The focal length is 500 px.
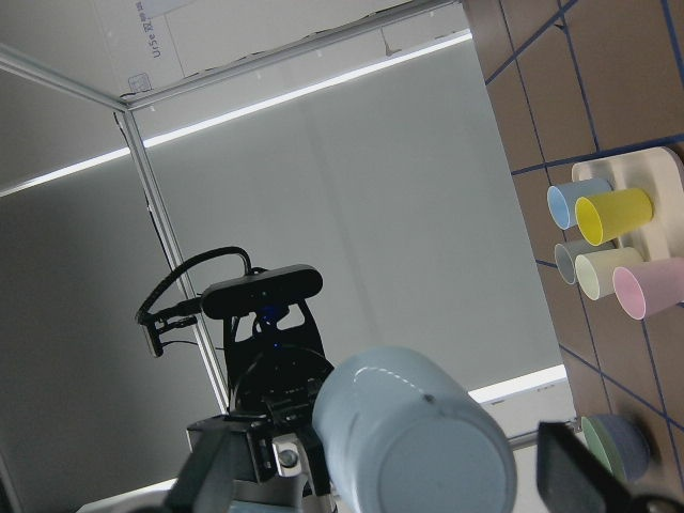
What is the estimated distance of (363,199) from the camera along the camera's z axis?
246.8 centimetres

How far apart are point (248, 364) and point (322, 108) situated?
2.224 meters

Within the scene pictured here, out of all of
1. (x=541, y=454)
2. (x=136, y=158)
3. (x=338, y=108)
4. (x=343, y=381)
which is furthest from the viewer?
(x=338, y=108)

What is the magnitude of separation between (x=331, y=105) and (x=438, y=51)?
0.563 meters

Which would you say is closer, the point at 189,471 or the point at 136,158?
the point at 189,471

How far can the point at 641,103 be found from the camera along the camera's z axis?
668 millimetres

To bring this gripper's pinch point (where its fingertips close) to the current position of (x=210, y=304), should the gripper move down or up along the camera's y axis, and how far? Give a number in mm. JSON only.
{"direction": "up", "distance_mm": 23}

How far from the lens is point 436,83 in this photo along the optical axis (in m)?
2.378

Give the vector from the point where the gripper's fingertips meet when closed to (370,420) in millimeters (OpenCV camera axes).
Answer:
(-2, 3, 24)

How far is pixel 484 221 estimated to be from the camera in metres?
2.447

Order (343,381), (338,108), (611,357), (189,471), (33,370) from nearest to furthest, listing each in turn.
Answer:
(189,471)
(343,381)
(611,357)
(338,108)
(33,370)

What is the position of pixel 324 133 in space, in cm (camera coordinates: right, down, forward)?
(-9.7, -60.6, 243.7)

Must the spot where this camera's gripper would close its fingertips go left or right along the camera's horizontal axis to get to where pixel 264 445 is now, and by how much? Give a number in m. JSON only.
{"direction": "left", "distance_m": 0.051}

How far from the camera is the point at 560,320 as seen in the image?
126.0 centimetres

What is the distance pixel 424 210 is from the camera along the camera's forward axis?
245.8cm

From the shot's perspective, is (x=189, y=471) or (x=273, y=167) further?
(x=273, y=167)

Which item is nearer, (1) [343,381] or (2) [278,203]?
(1) [343,381]

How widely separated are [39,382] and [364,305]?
5.839ft

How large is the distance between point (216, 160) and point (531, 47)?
183.6cm

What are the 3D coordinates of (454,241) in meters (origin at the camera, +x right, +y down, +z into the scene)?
(0.548, -0.077, 2.468)

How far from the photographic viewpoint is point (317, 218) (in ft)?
8.175

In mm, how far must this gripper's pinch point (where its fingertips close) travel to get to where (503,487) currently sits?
53

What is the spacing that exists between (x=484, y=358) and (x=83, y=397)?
210.5 cm

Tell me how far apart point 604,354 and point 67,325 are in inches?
98.96

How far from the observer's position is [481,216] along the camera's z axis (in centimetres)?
244.5

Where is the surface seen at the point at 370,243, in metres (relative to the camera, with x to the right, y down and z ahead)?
(0.131, -0.067, 2.492)

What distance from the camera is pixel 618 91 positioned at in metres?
0.715
